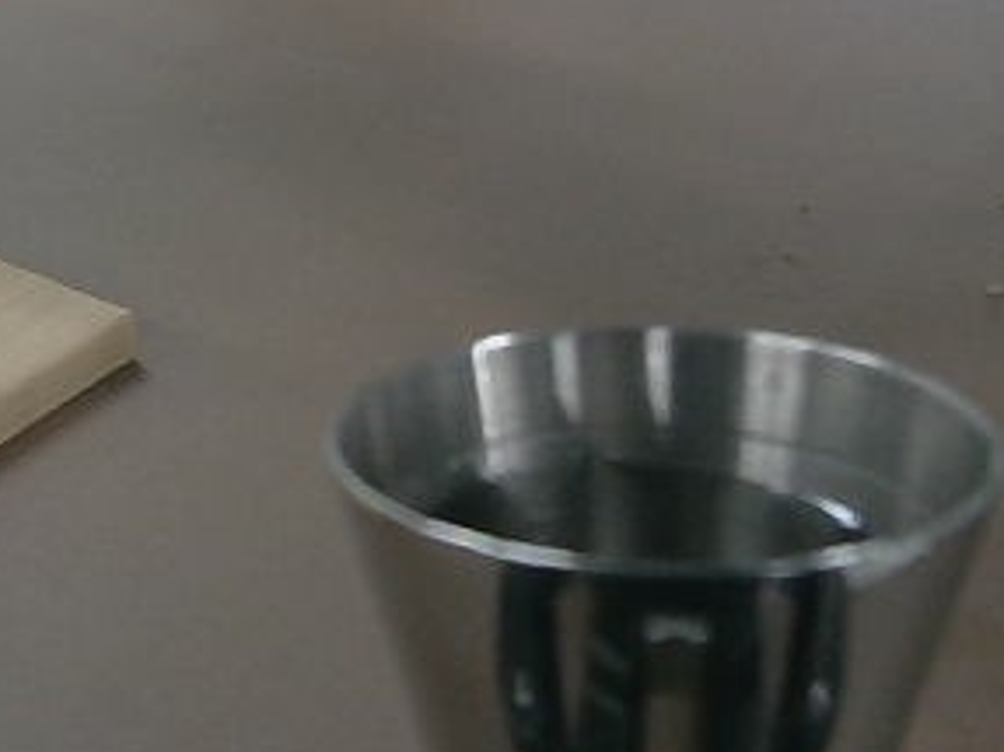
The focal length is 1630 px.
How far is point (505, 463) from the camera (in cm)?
15.6
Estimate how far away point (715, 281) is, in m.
0.561
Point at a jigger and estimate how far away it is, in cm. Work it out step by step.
Pixel: (592, 603)
Edge pixels: (397, 648), (932, 648)
Span in pixels = 932 - 397 = 535 px
Real span: about 4.3 cm
Depth = focal length * real span / span in pixels = 1630 * 4.3 / 535 = 13.1 cm
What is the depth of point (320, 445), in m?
0.466
